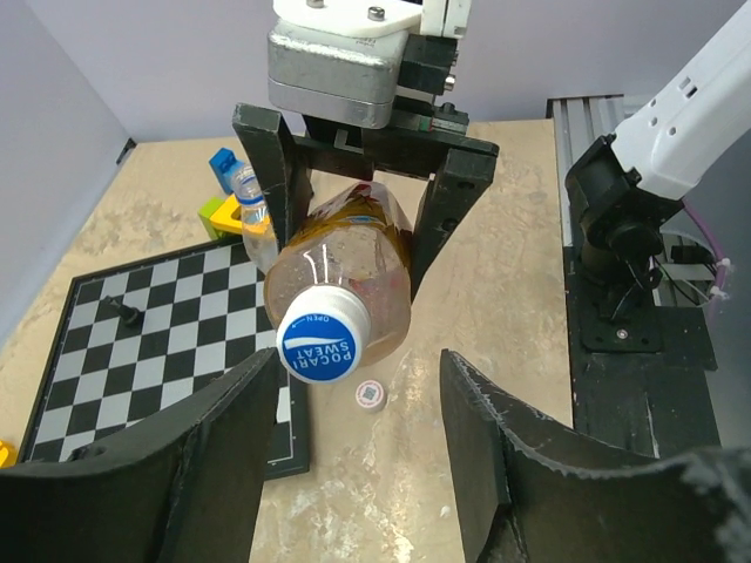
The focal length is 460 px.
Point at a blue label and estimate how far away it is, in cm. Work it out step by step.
Position in the image: (319, 345)
Edges: (283, 348), (354, 348)
Apparent size = 354 - 283 = 71 px
Physical size ~ 2.3 cm
Distance from the camera = focal length * physical size / apparent size = 460 * 2.3 / 71 = 14.9 cm
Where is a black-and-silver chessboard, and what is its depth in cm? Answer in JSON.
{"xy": [113, 374], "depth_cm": 51.0}
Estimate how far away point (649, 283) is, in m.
0.434
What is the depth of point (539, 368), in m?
0.445
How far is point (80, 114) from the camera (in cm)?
73.7
